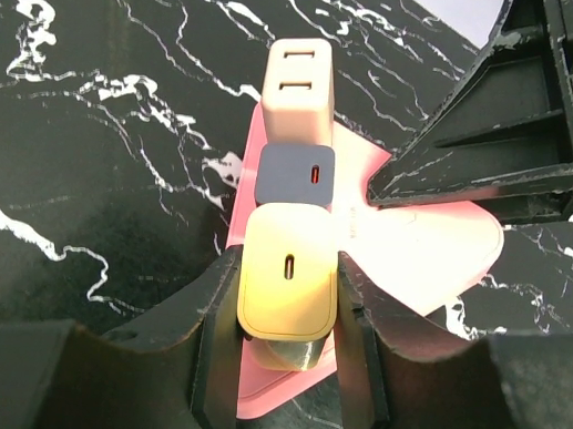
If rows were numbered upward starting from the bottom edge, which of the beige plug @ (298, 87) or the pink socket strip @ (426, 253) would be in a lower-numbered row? the pink socket strip
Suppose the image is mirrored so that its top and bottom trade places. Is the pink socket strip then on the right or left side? right
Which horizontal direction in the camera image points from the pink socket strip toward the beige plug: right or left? left
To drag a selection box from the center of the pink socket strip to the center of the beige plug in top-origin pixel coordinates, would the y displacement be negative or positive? negative
